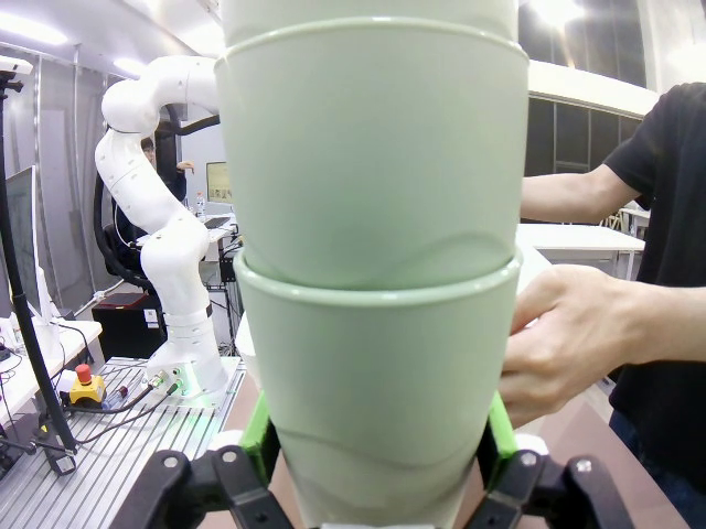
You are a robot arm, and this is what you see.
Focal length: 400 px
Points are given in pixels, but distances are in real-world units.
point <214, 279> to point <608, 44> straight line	21.8 ft
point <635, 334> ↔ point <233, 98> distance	0.9 ft
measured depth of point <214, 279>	8.1 ft
